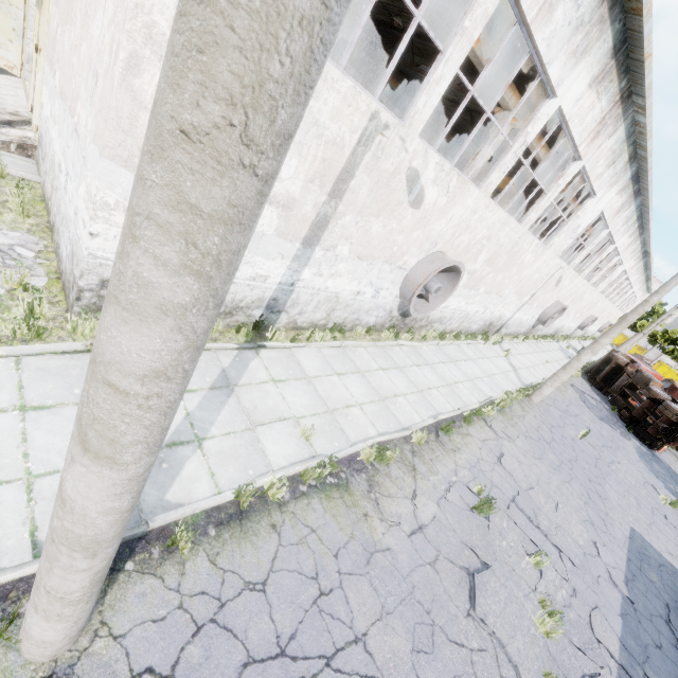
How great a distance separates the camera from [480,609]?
5629mm

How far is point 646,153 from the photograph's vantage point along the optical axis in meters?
13.0

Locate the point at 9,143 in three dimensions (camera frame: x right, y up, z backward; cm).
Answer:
(-827, 490, -850)

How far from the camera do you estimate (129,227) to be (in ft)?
3.48

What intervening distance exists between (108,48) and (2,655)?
6437 millimetres

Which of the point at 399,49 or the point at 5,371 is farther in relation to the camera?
the point at 399,49

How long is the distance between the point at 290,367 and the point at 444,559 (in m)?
4.91

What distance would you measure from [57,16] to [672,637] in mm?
18856

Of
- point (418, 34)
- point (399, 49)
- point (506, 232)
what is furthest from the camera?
point (418, 34)

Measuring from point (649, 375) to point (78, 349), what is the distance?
29779 millimetres

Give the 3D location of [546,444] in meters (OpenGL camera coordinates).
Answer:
(7.66, -3.90, -12.53)

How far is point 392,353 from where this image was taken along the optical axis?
37.8 feet

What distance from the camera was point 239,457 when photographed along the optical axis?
5.55 meters

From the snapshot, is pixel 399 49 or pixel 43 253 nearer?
pixel 399 49

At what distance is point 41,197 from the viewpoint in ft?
26.1

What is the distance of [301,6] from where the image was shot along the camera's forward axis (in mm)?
781

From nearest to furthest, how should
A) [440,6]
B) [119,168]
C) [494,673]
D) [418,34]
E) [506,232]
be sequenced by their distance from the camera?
[119,168], [494,673], [440,6], [506,232], [418,34]

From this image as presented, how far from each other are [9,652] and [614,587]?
11364mm

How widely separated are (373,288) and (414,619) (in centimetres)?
757

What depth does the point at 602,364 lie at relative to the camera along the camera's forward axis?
85.9ft

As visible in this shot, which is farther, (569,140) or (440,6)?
(569,140)

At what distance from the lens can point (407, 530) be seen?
20.4 ft

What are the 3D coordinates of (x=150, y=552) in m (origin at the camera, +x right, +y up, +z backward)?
(-2.22, -2.52, -4.00)
